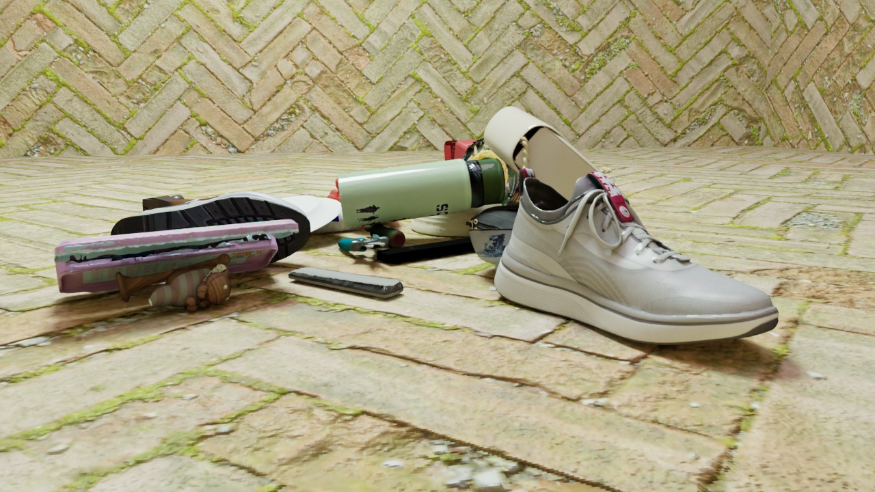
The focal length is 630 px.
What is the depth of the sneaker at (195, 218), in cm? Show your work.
Edge pixels: (121, 219), (300, 249)
Real span across the view ~ 22.9 cm
Apparent span = sqrt((300 - 121)**2 + (249 - 219)**2) = 181 px
Distance = focal length * real span / apparent span = 630 * 22.9 / 181 = 79.7 cm
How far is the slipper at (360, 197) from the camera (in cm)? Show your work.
Edge pixels: (329, 196), (390, 196)
Real span across the view ~ 10.1 cm
Apparent span = 390 - 329 = 61 px
Distance = focal length * real span / apparent span = 630 * 10.1 / 61 = 104.3 cm
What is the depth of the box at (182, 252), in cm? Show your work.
Edge pixels: (54, 255), (299, 231)
Real span across the view ~ 24.5 cm
Apparent span = sqrt((299 - 54)**2 + (255 - 231)**2) = 246 px
Distance = focal length * real span / apparent span = 630 * 24.5 / 246 = 62.7 cm
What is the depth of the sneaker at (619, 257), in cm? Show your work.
Edge pixels: (513, 225), (778, 311)
Real span across the view ~ 24.0 cm
Apparent span = sqrt((778 - 513)**2 + (311 - 225)**2) = 279 px
Distance = focal length * real span / apparent span = 630 * 24.0 / 279 = 54.2 cm
